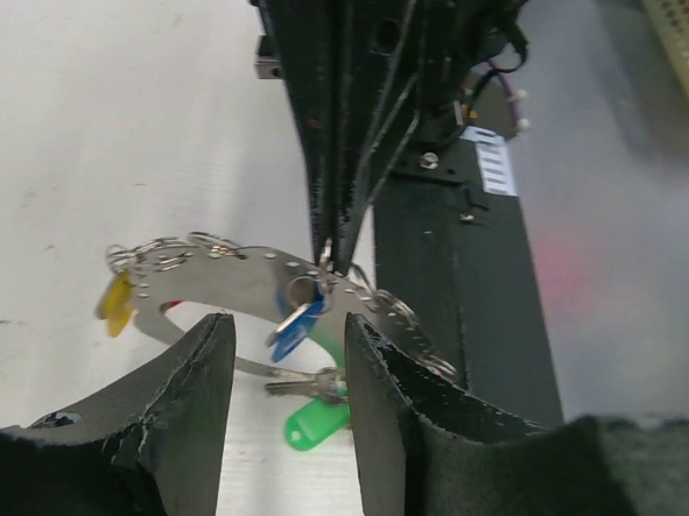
By my estimate, the spot at (503, 320) is 14.6 in from the camera.
The distance between the lens and the spot at (126, 48) is 15.3 in.
Relative to the camera, the spot at (415, 263) sits at a depth of 14.7 in.
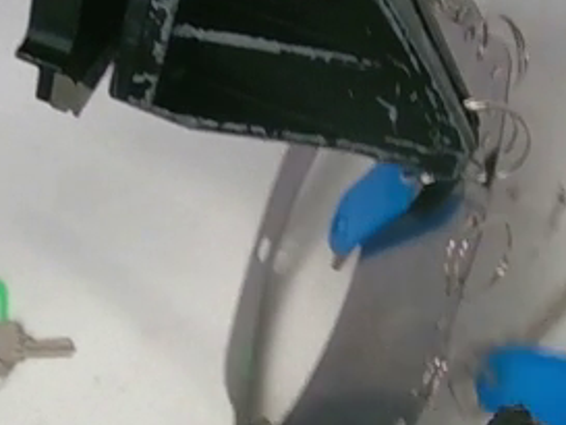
By my estimate, the spot at (370, 27) is 7.8 in from the camera.
The distance between the lens and the spot at (13, 197) is 17.0 in.
Relative to the camera, the spot at (484, 291) sits at a depth of 11.4 in.
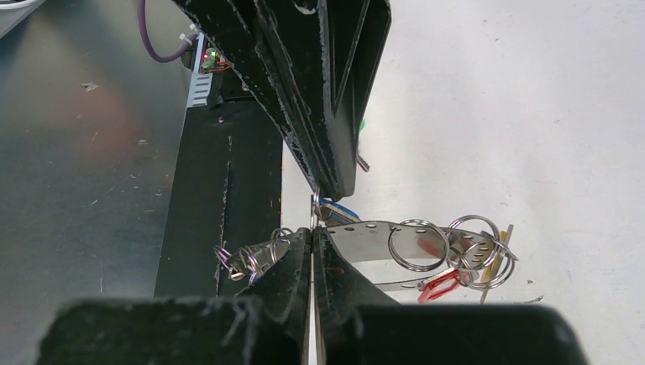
By my estimate, the spot at (82, 178) is 17.0 in from the camera.
The distance between the lens and the spot at (498, 209) is 14.2 in.
Relative to the camera, the spot at (116, 296) sits at a depth of 14.2 in.
